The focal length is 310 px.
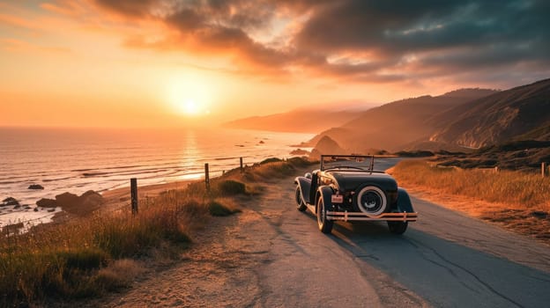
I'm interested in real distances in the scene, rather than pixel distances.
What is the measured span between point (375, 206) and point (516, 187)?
8.86m

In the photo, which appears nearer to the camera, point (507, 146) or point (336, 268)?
point (336, 268)

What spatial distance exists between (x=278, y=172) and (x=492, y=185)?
15265 millimetres

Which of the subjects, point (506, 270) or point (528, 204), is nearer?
point (506, 270)

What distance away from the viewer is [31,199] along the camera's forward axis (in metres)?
32.0

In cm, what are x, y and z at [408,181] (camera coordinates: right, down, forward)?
(898, 187, 2080)

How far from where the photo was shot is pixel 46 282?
4078 millimetres

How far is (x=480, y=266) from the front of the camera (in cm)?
555

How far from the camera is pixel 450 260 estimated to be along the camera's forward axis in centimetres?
581

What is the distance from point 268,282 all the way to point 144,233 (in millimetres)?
3030

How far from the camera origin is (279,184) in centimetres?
1972

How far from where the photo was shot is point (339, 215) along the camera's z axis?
710 cm

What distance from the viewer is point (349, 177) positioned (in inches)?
293

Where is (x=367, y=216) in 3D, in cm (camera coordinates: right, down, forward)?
(210, 142, 698)

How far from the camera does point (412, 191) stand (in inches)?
681

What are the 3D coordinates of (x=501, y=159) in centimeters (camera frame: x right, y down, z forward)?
(2507, 64, 3428)

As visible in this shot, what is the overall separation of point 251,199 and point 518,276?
995 centimetres

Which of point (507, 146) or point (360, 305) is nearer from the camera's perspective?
point (360, 305)

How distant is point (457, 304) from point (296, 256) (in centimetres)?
277

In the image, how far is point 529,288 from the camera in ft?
15.1

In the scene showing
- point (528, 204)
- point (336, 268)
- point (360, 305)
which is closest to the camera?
point (360, 305)

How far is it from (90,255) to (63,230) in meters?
2.29

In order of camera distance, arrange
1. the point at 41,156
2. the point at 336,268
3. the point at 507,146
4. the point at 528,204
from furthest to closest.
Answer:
the point at 41,156 → the point at 507,146 → the point at 528,204 → the point at 336,268
